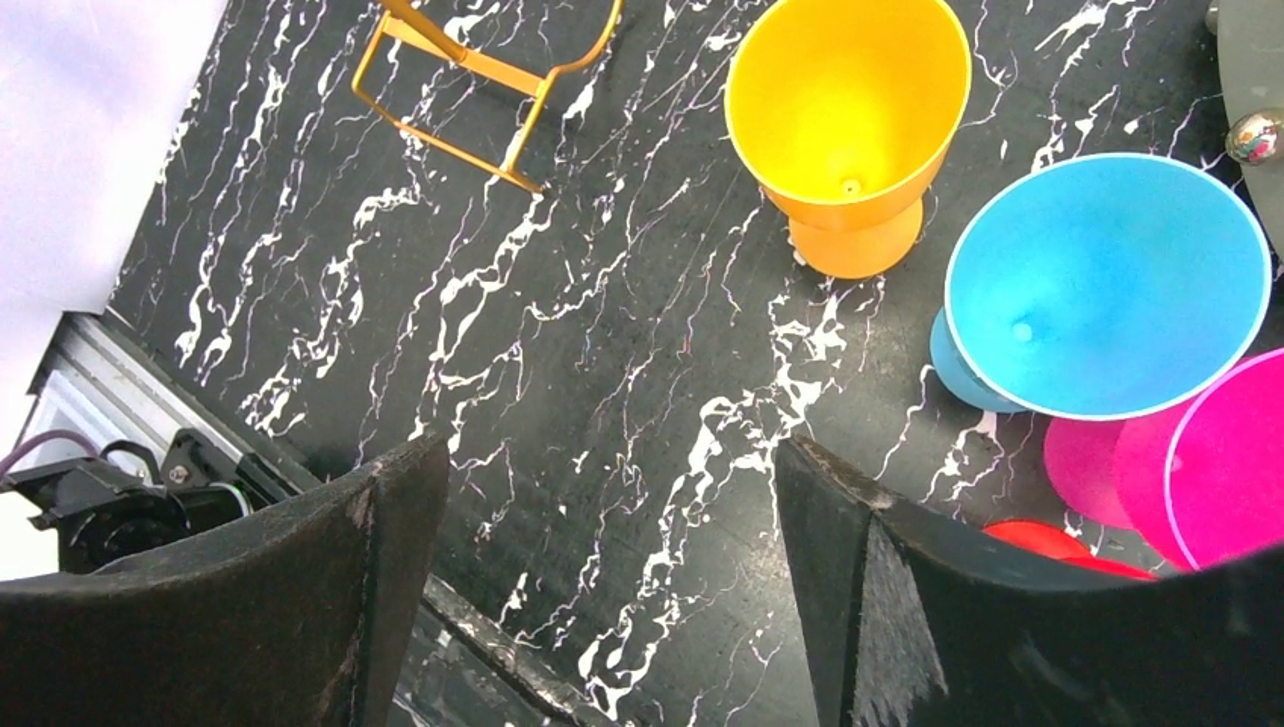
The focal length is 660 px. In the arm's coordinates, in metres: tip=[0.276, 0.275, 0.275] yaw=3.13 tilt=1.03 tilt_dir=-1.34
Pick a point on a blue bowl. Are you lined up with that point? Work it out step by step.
Blue bowl: pixel (1107, 276)
Spot straight below the gripper: (790, 445)
Offset right in the image: about 0.142 m
Offset up in the image: about 0.065 m
Image right, in the arm's axes = (cos(yaw), sin(yaw)) = (cos(3.13), sin(3.13)) = (-1.000, 0.012)
Image up, in the arm's axes = (-sin(yaw), cos(yaw)) = (-0.012, -1.000)
Move = offset right * image right + offset up * image up = 0.142 * (-1.000, 0.012) + 0.065 * (-0.012, -1.000) = (-0.143, -0.063) m
Target = tip + move = (0.276, 0.275) + (-0.143, -0.063) = (0.133, 0.212) m
Length of the move = sqrt((-0.143)^2 + (-0.063)^2) = 0.156 m
Lined up (within 0.02 m)? 0.156 >= 0.02, so no
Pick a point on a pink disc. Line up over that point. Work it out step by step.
Pink disc: pixel (1077, 446)
Spot straight below the gripper: (790, 445)
Offset right in the image: about 0.147 m
Offset up in the image: about -0.002 m
Image right, in the arm's axes = (cos(yaw), sin(yaw)) = (cos(3.13), sin(3.13)) = (-1.000, 0.012)
Image up, in the arm's axes = (-sin(yaw), cos(yaw)) = (-0.012, -1.000)
Move = offset right * image right + offset up * image up = 0.147 * (-1.000, 0.012) + (-0.002) * (-0.012, -1.000) = (-0.147, 0.004) m
Target = tip + move = (0.276, 0.275) + (-0.147, 0.004) = (0.129, 0.279) m
Length of the move = sqrt((-0.147)^2 + 0.004^2) = 0.147 m
Lined up before moving (within 0.02 m)? 0.147 >= 0.02, so no
